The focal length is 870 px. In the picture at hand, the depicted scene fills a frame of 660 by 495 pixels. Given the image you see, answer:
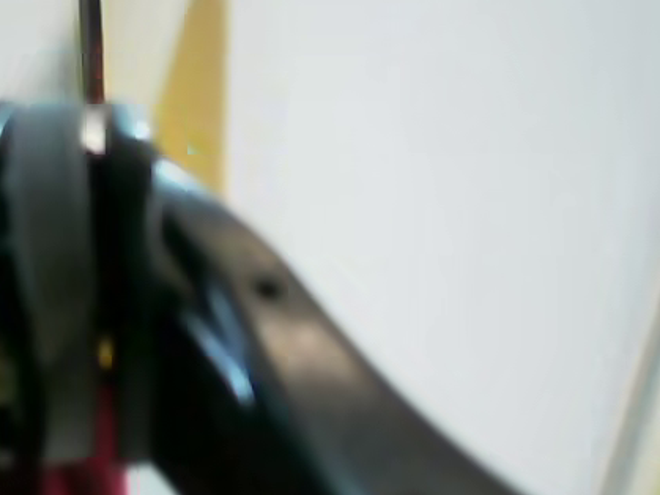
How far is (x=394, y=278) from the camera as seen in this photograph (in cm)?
47.1

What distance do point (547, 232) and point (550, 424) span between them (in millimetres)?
80

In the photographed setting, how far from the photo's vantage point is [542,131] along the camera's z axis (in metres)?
0.369

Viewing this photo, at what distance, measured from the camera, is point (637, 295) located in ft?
1.137

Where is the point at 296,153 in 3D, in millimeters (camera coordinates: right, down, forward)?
(-22, -57, 533)

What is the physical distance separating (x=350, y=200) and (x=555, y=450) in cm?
16.8

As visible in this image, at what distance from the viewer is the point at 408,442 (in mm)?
68

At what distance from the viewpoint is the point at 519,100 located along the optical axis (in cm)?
37.5

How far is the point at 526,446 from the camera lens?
1.334 ft

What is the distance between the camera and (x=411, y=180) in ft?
1.453

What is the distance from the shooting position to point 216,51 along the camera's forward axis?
60.4 centimetres

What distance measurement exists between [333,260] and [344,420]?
44.9cm

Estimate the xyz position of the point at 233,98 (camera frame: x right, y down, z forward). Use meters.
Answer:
(-0.066, -0.102, 0.591)

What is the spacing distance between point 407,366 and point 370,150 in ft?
0.370

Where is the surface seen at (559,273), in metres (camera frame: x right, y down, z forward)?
(0.084, 0.010, 0.373)

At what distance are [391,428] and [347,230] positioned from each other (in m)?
0.430

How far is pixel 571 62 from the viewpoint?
35.2cm
